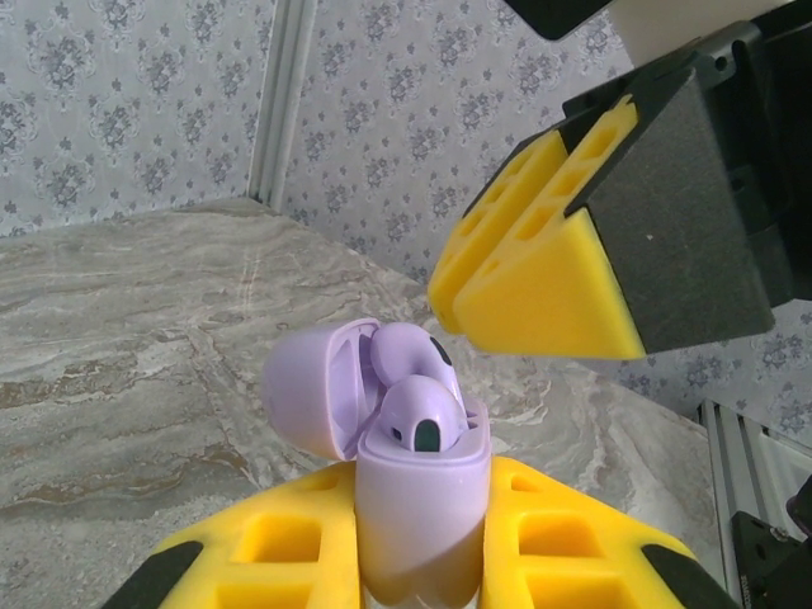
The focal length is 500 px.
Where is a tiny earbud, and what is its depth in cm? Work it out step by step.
Position in the image: (421, 418)
Opposite edges: (388, 389), (455, 442)
Size in the image = √((455 - 388)² + (442 - 389)²) = 85 px
Actual size ≈ 1.2 cm
Depth = focal length × actual size / size in the image = 500 × 1.2 / 85 = 7.1 cm
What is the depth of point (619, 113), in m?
0.104
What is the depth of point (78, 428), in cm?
32.9
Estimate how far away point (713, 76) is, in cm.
8.8
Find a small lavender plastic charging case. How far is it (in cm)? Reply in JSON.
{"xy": [421, 501], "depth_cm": 6.4}
